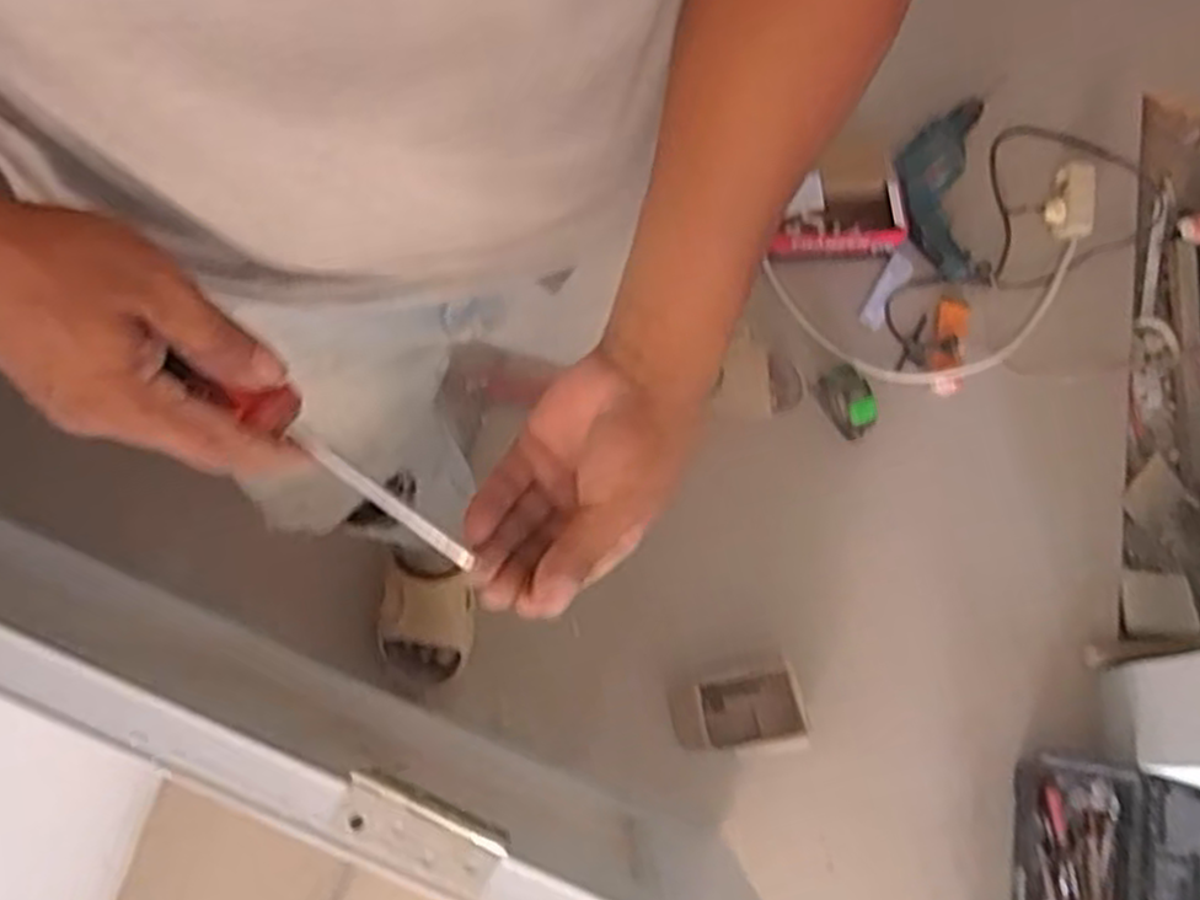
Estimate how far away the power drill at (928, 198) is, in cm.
144.0
